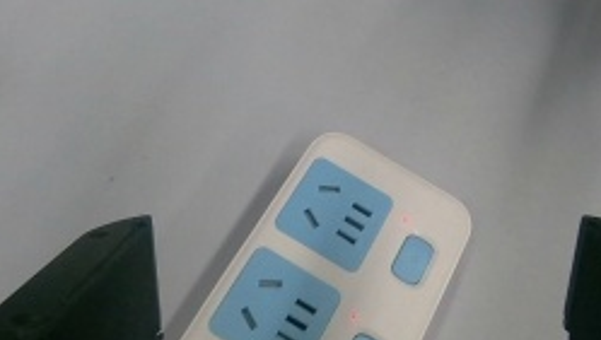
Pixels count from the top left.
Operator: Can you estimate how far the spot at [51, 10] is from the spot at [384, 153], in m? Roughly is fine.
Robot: About 0.16m
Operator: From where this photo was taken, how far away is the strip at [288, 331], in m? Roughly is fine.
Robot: About 0.17m
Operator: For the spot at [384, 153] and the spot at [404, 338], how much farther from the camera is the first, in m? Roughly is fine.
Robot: About 0.06m
